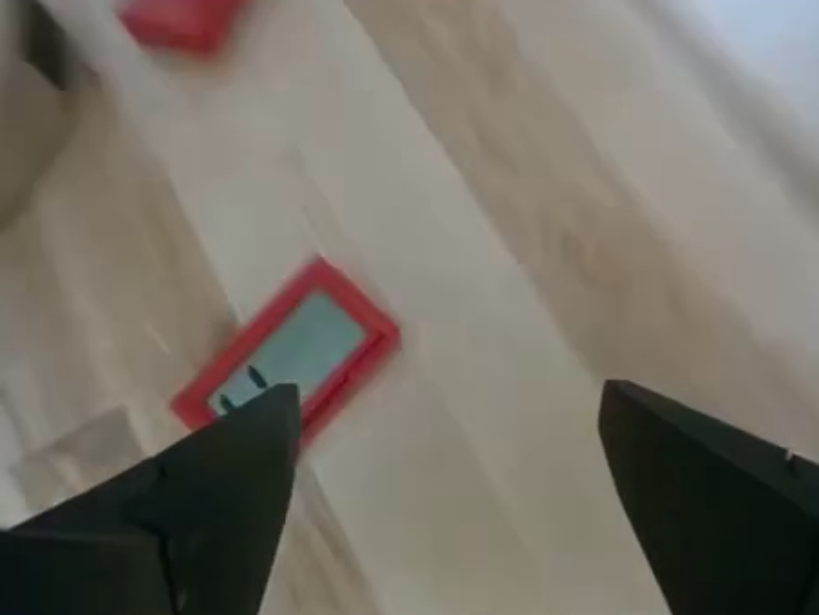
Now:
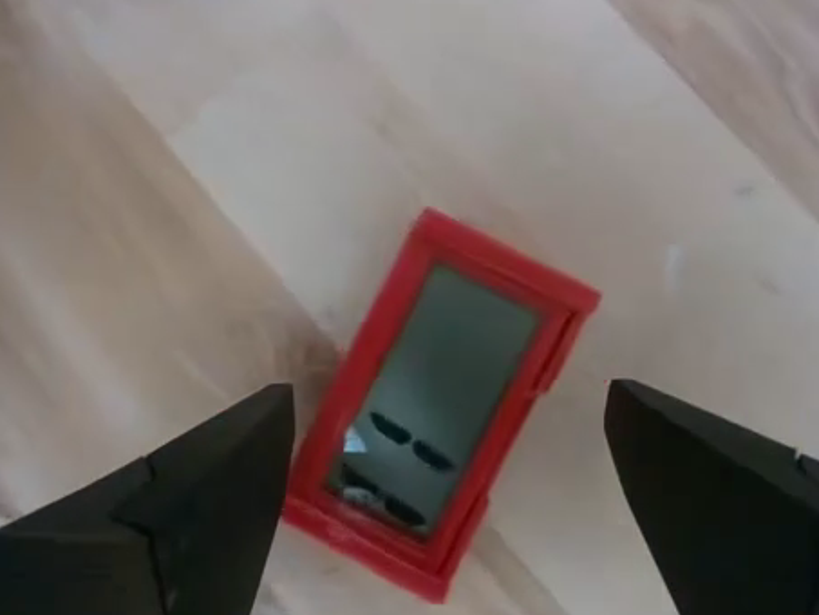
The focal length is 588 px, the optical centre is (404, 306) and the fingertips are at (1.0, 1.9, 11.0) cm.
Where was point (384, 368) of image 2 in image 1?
[264, 341]
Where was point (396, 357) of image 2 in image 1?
[273, 333]
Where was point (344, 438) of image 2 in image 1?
[227, 377]
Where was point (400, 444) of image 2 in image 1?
[259, 387]
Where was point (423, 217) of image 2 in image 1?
[312, 260]
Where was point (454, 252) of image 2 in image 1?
[325, 283]
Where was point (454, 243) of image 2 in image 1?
[325, 276]
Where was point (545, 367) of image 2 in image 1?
[359, 357]
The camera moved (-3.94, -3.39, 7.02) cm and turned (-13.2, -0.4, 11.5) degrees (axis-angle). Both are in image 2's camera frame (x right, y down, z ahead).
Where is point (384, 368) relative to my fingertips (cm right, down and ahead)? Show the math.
Same point in image 1: (264, 341)
Lens distortion: small
With the camera's turn undone = (264, 341) rotated by (13.2, 0.4, -11.5) degrees = (263, 233)
Disparity in y = 233 - 368 = -135 px
Pixels from centre = 233 - 306 = -73 px
Depth = (focal length * move down - pixels from centre * move ahead) / disparity = (588 * (-3.39) - (-73) * 7.02) / (-135) = (-1993.32 - (-512.46)) / (-135) = -1480.86 / (-135) = 11.0 cm
Right of the camera = (x - centre x) * depth / focal length = (384 - 404) * 11.0 / 588 = -0.4 cm
Down from the camera = (y - centre y) * depth / focal length = (368 - 306) * 11.0 / 588 = 1.2 cm
From the fingertips = (right, down, depth) - fingertips = (-0.4, 1.2, 11.0) - (1.0, 1.9, 11.0) = (-1.4, -0.7, 0.0) cm
Between the fingers? yes
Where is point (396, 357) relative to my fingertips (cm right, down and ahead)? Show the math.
Same point in image 1: (273, 333)
Lens distortion: small
With the camera's turn undone = (273, 333) rotated by (13.2, 0.4, -11.5) degrees = (270, 223)
Disparity in y = 223 - 357 = -134 px
Pixels from centre = 223 - 306 = -83 px
Depth = (focal length * move down - pixels from centre * move ahead) / disparity = (588 * (-3.39) - (-83) * 7.02) / (-134) = (-1993.32 - (-582.66)) / (-134) = -1410.66 / (-134) = 10.5 cm
Right of the camera = (x - centre x) * depth / focal length = (396 - 404) * 10.5 / 588 = -0.1 cm
Down from the camera = (y - centre y) * depth / focal length = (357 - 306) * 10.5 / 588 = 0.9 cm
From the fingertips = (right, down, depth) - fingertips = (-0.1, 0.9, 10.5) - (1.0, 1.9, 11.0) = (-1.1, -1.0, -0.5) cm
Between the fingers? maybe
